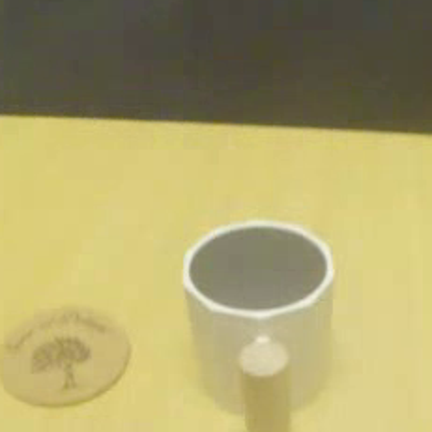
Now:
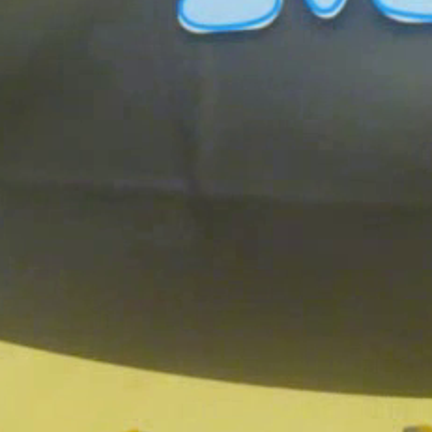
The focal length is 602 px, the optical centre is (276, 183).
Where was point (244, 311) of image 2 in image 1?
[228, 70]
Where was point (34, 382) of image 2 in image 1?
[48, 139]
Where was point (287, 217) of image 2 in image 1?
out of view
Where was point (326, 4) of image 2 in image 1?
out of view
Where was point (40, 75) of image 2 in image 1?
out of view
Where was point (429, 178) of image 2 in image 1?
out of view
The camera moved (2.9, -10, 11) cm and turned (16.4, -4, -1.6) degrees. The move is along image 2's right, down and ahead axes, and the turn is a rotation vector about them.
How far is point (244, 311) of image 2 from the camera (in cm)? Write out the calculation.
Match in image 1: (228, 70)
Lens distortion: too large to triangulate
Depth by eye ~ 62.7 cm
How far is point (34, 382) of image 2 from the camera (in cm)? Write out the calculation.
Match in image 1: (48, 139)
Lens distortion: too large to triangulate
Depth by eye ~ 52.8 cm
